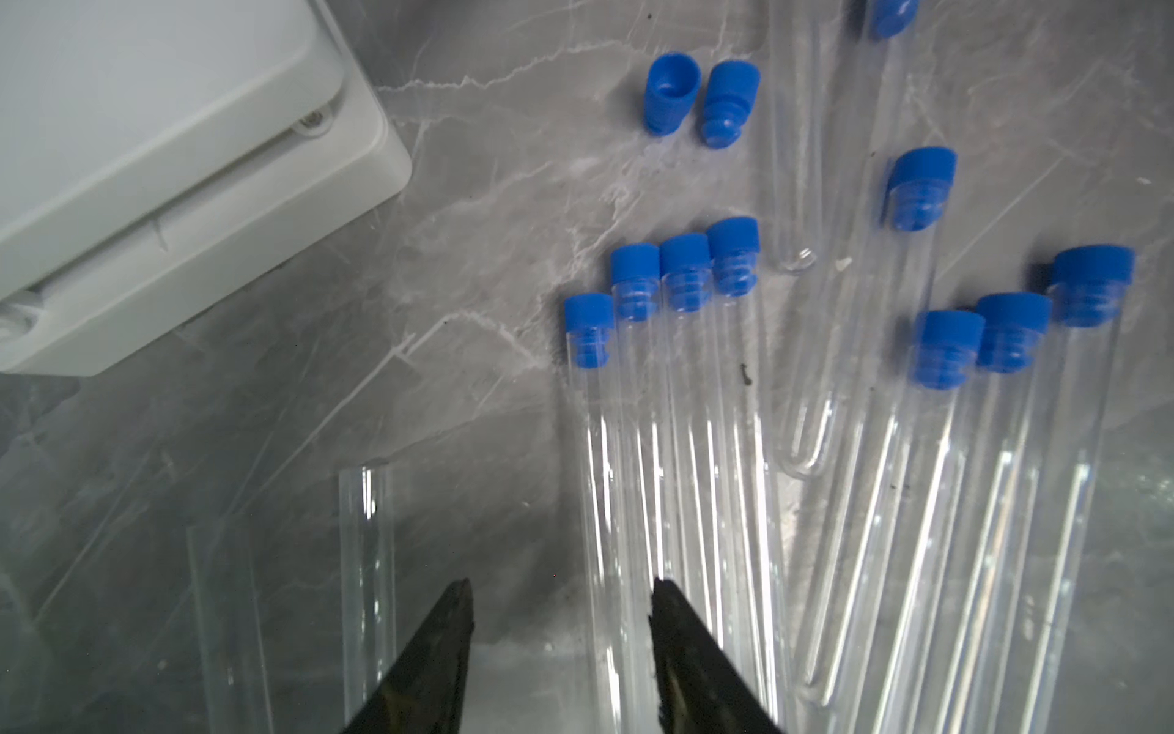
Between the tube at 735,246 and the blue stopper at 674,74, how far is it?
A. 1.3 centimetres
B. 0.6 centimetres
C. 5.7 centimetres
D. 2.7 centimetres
C
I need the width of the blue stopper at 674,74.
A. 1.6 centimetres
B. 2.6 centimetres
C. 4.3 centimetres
A
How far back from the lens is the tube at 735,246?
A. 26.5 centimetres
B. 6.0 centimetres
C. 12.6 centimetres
C
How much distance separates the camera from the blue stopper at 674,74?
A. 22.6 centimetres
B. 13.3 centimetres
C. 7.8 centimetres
B
